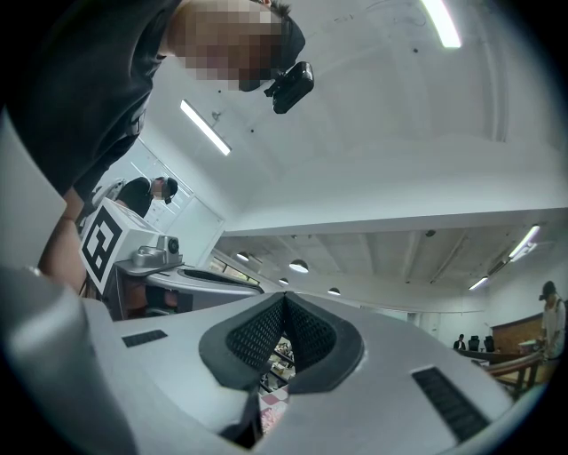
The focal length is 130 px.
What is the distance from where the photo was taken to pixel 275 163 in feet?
11.129

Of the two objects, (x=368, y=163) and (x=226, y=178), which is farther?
(x=226, y=178)

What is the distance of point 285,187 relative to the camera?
3195 millimetres

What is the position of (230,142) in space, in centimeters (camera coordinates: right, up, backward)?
(-154.0, 230.0, -323.1)

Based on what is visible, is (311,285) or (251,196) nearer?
(251,196)

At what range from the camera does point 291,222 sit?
2.199 metres

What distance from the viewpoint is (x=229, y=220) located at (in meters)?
3.824

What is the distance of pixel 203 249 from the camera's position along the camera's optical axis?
3.180 m

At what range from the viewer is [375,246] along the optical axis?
3986 millimetres

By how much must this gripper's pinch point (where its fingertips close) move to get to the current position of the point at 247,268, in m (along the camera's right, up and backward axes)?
(-2.181, -2.399, -7.147)

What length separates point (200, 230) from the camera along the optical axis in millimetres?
3209

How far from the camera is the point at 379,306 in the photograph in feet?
16.310

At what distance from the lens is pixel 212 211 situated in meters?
3.503

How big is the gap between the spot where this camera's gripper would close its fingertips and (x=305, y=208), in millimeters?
2182

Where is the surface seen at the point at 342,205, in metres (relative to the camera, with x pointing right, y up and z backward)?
(0.789, 0.278, -1.791)

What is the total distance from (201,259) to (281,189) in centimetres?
273.0

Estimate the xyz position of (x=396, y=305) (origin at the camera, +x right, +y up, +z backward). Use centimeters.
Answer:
(493.3, -356.3, -446.3)

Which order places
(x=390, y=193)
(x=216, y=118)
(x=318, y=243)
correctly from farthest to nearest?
(x=318, y=243) > (x=216, y=118) > (x=390, y=193)

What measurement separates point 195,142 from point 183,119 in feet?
2.554

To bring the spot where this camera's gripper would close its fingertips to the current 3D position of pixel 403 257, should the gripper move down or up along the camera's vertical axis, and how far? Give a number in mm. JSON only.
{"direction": "down", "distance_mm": 1057}

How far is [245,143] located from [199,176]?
66.31 inches

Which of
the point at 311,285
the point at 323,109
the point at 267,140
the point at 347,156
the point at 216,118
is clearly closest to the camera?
the point at 216,118

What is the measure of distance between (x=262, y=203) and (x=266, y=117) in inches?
80.75

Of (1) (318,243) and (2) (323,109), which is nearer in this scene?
(2) (323,109)

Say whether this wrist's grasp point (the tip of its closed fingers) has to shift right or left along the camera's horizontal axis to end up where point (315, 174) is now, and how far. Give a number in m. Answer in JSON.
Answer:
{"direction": "right", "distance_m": 0.647}

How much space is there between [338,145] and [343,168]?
607mm

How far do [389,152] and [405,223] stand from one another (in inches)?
59.91
